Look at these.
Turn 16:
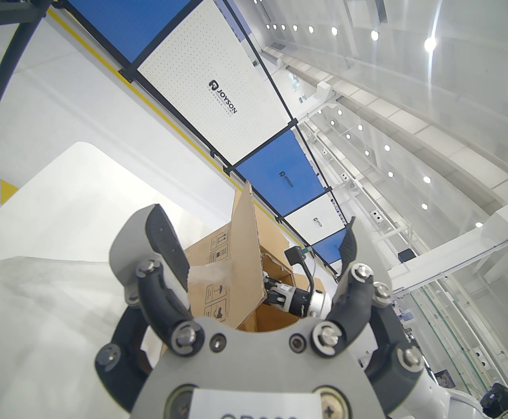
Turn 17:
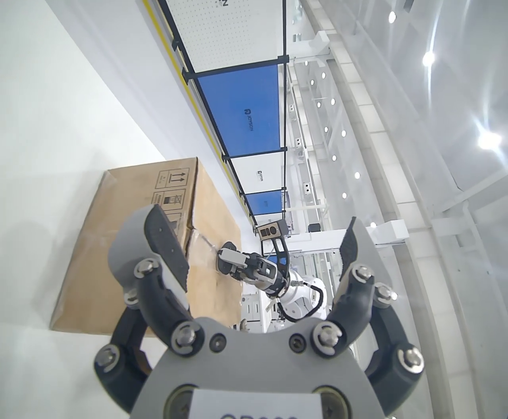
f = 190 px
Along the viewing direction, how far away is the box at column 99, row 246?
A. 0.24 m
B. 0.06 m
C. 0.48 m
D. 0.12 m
A.

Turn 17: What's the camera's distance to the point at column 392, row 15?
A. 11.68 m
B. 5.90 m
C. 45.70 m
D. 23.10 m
B.

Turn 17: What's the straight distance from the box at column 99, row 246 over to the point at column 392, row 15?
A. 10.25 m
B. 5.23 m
A.

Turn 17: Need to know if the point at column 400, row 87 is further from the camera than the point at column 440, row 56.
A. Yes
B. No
A.

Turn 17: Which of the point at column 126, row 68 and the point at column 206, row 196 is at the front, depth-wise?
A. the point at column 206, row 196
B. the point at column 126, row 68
A.

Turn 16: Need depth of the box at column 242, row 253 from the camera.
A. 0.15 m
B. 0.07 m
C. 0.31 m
C.

